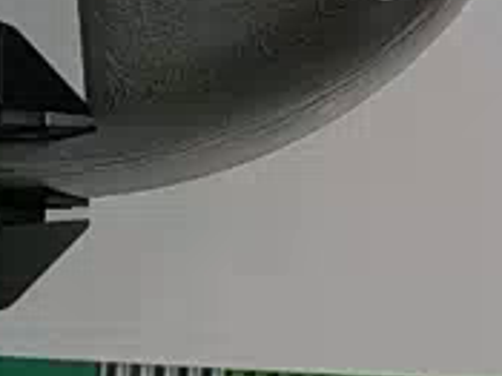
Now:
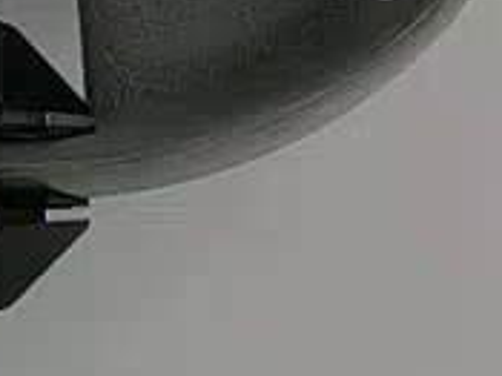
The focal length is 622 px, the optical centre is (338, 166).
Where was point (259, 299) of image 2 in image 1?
[268, 248]
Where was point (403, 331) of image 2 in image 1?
[379, 273]
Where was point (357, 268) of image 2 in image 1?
[343, 224]
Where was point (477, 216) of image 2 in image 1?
[436, 183]
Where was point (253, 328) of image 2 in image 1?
[264, 271]
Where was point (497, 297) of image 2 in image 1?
[453, 246]
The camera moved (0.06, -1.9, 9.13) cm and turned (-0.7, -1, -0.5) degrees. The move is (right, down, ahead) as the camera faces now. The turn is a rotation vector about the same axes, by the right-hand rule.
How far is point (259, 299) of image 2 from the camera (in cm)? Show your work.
Match in image 1: (268, 248)
Lens distortion: small
Corrected for the turn = (268, 248) rotated by (0.7, 1, 0.5) degrees = (278, 240)
Parallax in y = 240 − 299 = -59 px
Pixels from centre = 240 − 166 = 74 px
Depth = (focal length × move down − pixels from centre × move ahead) ÷ parallax = (622 × (-1.9) − 74 × 9.13) ÷ (-59) = (-1181.8 − 675.62) ÷ (-59) = -1857.42 ÷ (-59) = 31.5 cm
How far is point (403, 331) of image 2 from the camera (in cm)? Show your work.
Match in image 1: (379, 273)
Lens distortion: small
Corrected for the turn = (379, 273) rotated by (0.7, 1, 0.5) degrees = (389, 266)
Parallax in y = 266 − 331 = -65 px
Pixels from centre = 266 − 166 = 100 px
Depth = (focal length × move down − pixels from centre × move ahead) ÷ parallax = (622 × (-1.9) − 100 × 9.13) ÷ (-65) = (-1181.8 − 913) ÷ (-65) = -2094.8 ÷ (-65) = 32.2 cm
